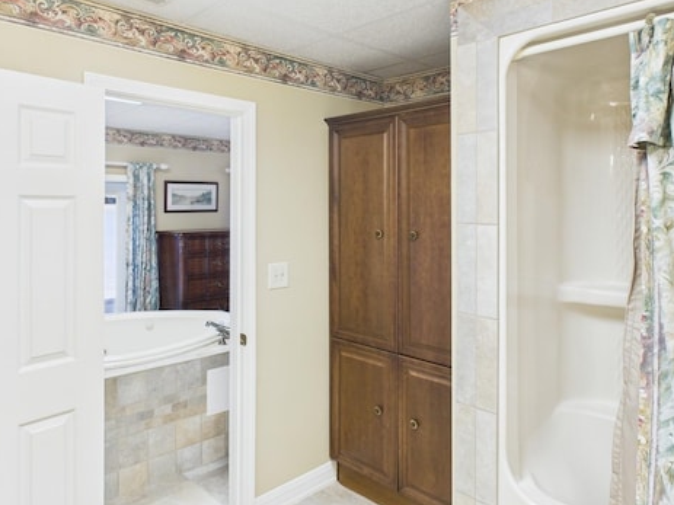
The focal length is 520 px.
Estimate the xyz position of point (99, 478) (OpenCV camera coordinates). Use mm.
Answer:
(-880, 834, 1891)

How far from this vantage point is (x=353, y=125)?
107 inches

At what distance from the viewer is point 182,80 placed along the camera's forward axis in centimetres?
221

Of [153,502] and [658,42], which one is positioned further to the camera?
[153,502]

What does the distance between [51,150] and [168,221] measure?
3538mm

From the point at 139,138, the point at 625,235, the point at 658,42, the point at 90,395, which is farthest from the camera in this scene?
the point at 139,138

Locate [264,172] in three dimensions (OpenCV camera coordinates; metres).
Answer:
(-0.36, -0.40, 2.55)

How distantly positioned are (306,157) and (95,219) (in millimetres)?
1227

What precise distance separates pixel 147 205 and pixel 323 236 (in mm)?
2673

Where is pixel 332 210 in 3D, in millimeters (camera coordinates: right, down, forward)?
(-30, -233, 2875)

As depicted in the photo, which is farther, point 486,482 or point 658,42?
point 486,482

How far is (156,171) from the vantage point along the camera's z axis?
16.5 ft

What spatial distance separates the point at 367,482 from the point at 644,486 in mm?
1539

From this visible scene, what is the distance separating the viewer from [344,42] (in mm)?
2423

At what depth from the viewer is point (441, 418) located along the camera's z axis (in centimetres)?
244

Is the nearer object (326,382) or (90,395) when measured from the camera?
(90,395)

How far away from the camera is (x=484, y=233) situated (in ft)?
6.23

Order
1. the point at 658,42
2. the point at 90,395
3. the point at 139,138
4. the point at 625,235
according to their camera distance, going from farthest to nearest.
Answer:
the point at 139,138 → the point at 625,235 → the point at 90,395 → the point at 658,42

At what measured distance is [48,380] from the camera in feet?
5.67

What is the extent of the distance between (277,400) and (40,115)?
173 centimetres

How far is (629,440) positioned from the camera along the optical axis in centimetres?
184

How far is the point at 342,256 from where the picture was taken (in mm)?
2857

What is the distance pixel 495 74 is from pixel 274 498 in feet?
7.26
